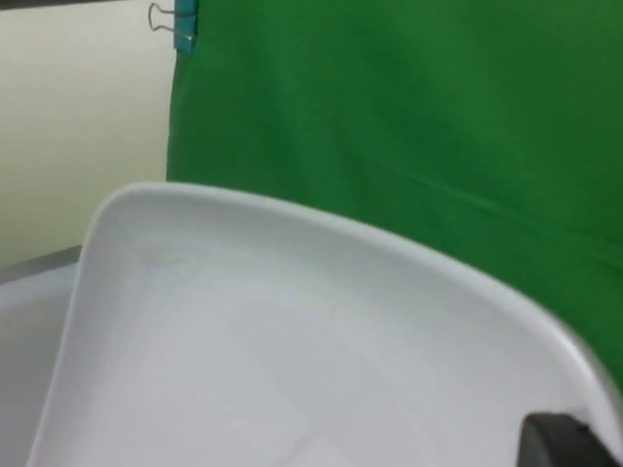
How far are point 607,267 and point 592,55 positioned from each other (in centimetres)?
8.1

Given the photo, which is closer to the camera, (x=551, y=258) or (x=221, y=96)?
(x=551, y=258)

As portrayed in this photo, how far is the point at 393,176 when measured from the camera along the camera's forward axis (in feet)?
1.232

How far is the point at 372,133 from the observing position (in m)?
0.378

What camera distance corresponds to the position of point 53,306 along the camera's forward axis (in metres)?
0.385

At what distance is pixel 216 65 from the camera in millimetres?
437

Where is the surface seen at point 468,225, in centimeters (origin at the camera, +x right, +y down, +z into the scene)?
(6.9, -0.3, 35.3)

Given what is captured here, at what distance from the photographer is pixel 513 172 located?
1.091 feet

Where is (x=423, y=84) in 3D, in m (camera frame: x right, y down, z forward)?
(0.049, -0.065, 0.354)

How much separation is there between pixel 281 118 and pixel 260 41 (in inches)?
1.61

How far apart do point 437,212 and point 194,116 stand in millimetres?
163

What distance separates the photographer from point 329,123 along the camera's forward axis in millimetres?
395

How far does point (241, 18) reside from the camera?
0.420 meters

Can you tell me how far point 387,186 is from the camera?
14.91 inches

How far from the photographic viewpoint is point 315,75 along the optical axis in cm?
39.4

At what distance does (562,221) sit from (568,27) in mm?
74

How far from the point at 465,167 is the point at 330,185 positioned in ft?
0.256

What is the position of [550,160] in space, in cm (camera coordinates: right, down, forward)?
(9.4, -2.9, 32.0)

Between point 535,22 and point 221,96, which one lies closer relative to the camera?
point 535,22
